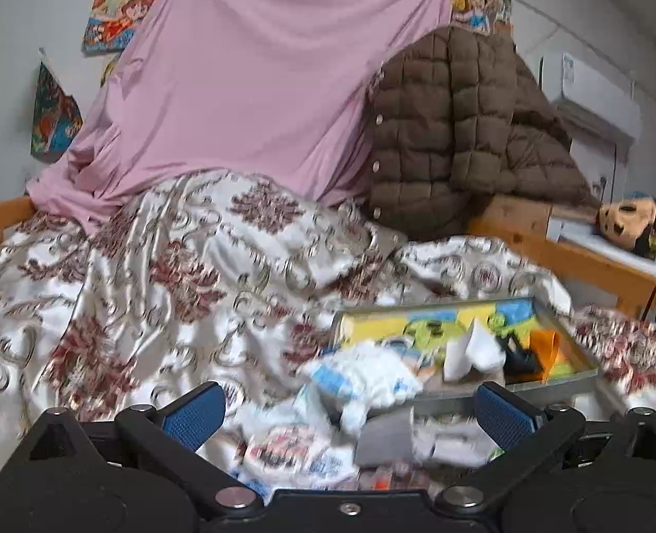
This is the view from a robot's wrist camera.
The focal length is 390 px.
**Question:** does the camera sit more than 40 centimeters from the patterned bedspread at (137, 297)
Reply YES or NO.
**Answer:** YES.

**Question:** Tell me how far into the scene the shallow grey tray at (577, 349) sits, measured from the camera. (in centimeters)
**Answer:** 45.3 centimeters.

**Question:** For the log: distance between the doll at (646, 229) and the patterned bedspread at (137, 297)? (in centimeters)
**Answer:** 97.3 centimeters.

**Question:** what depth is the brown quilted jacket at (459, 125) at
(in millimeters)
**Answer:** 924 millimeters.

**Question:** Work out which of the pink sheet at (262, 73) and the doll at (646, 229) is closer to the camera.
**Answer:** The doll.

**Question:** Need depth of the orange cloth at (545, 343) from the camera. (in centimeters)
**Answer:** 47.4 centimeters.

